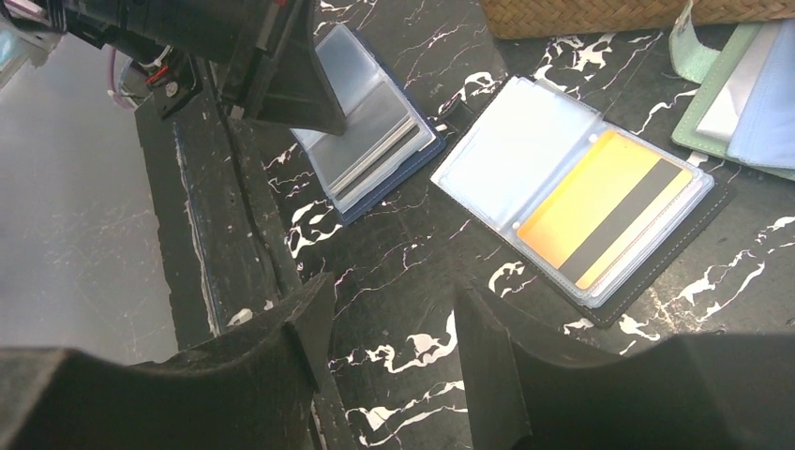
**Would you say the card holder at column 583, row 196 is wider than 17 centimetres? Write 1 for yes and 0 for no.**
0

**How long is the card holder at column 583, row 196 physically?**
Approx. 14.3 centimetres.

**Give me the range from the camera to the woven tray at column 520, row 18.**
Approx. 27.2 centimetres.

